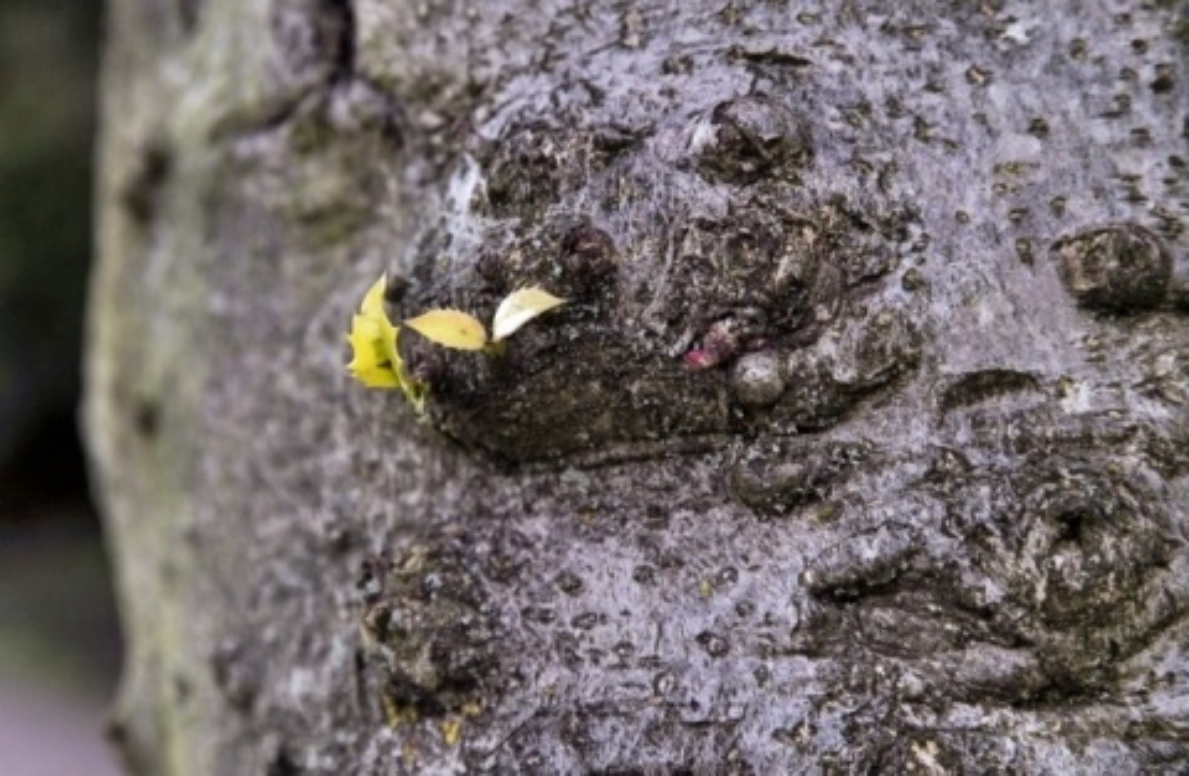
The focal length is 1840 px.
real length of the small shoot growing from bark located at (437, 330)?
1.6 inches.

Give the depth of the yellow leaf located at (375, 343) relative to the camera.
13.4 inches.

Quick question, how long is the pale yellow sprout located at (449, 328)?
0.6 inches.

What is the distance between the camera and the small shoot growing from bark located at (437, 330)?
12.9 inches.

